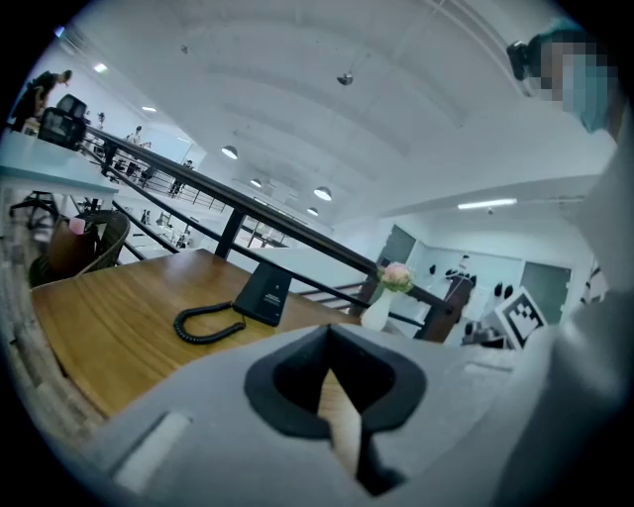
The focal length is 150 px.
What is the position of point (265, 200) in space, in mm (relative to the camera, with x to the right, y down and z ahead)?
(-2604, -2491, 6608)

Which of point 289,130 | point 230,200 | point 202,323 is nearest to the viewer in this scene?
point 202,323

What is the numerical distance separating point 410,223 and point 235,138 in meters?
6.22

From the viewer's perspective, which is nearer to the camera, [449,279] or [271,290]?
[271,290]

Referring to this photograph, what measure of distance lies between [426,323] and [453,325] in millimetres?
353

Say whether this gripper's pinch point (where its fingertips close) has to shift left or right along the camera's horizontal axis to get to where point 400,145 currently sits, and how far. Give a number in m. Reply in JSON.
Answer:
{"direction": "right", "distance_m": 1.759}

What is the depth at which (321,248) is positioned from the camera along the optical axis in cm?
75.0

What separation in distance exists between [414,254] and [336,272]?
2.84 metres

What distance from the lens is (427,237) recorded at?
391.1cm

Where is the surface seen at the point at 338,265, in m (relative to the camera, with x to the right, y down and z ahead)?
(0.290, 0.216, 2.531)

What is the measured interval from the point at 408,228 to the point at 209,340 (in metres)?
4.56

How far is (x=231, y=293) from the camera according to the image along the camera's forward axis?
0.43m

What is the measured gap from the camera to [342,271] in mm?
2552

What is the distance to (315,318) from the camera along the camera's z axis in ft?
1.91

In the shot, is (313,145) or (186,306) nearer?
(186,306)

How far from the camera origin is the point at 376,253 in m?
3.77

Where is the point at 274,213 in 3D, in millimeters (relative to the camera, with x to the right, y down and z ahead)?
(-223, -193, 691)

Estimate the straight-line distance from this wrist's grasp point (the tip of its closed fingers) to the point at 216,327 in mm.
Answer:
291

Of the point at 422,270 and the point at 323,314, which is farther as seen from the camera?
the point at 422,270

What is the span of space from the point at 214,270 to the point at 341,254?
57.5cm

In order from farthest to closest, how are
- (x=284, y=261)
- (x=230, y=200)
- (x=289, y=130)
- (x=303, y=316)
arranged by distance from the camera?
(x=289, y=130) > (x=284, y=261) > (x=230, y=200) > (x=303, y=316)

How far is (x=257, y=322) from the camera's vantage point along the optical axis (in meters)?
0.35

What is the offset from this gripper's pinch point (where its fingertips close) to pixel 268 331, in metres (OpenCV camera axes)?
(-0.141, 0.146, 0.236)

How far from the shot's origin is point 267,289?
41.6cm

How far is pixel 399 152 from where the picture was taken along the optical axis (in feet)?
9.44

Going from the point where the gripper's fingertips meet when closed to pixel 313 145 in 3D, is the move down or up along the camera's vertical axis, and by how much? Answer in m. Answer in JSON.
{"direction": "up", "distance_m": 3.253}

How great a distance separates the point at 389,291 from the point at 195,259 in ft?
2.67
